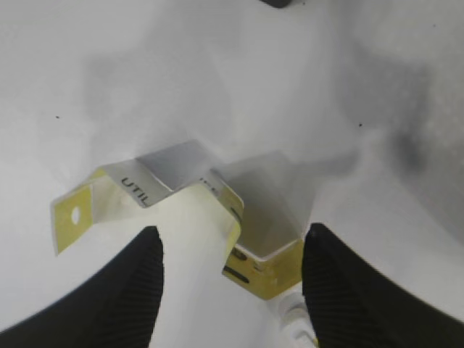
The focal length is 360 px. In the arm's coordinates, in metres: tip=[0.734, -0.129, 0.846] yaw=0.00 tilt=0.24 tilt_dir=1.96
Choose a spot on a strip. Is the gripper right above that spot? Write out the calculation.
Strip: pixel (264, 268)
Spot straight below the gripper: (235, 198)
Gap right in the picture: about 0.013 m
Gap up in the picture: about -0.032 m
Picture right, in the arm's axes = (cos(yaw), sin(yaw)) = (cos(0.00), sin(0.00)) = (1.000, 0.000)
Picture up, in the arm's axes = (-sin(yaw), cos(yaw)) = (0.000, 1.000)
Move = gap right * picture right + gap up * picture up = 0.013 * (1.000, 0.000) + (-0.032) * (0.000, 1.000) = (0.013, -0.032) m
Goal = tip + move = (0.734, -0.129) + (0.013, -0.032) = (0.747, -0.161) m
Distance to move = sqrt(0.013^2 + (-0.032)^2) = 0.035 m
Lined up (within 0.02 m)? 0.035 >= 0.02, so no
